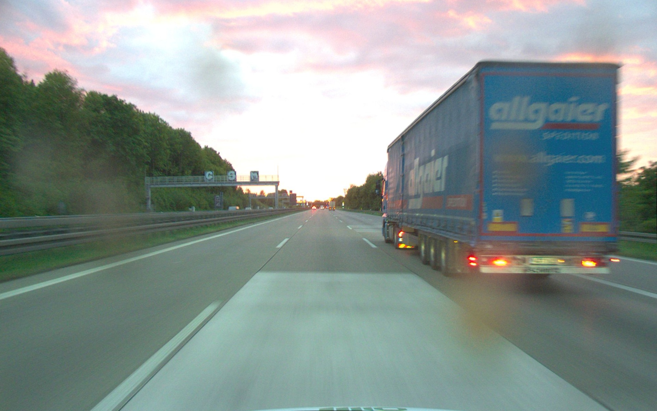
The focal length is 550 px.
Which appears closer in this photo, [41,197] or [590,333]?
[590,333]

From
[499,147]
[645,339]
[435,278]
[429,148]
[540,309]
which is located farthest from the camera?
[429,148]

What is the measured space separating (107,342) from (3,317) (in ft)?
7.59

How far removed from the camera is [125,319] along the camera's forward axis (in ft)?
24.0

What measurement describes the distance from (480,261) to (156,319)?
651 cm

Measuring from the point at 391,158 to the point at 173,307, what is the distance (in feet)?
50.3

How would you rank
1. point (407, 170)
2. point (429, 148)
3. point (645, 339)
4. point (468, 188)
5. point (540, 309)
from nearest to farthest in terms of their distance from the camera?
point (645, 339) → point (540, 309) → point (468, 188) → point (429, 148) → point (407, 170)

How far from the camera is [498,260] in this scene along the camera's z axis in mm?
8870

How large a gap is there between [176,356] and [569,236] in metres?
6.26

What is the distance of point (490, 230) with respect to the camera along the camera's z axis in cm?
894

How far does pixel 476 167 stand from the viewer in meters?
10.2

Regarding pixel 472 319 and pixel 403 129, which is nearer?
pixel 472 319

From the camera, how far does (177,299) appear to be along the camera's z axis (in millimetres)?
8863

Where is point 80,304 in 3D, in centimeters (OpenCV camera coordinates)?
(-383, 147, 835)

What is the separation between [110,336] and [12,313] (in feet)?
7.34

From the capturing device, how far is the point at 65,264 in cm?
1359

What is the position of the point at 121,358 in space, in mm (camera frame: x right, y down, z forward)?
(-2108, 1474, 5476)

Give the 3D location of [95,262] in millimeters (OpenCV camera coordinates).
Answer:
(-6237, 1503, 14441)

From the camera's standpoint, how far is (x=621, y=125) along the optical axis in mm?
8786

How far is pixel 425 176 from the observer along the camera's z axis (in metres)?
15.2

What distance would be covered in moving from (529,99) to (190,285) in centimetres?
677

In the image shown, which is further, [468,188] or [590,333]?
[468,188]

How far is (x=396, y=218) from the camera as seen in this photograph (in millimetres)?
20471
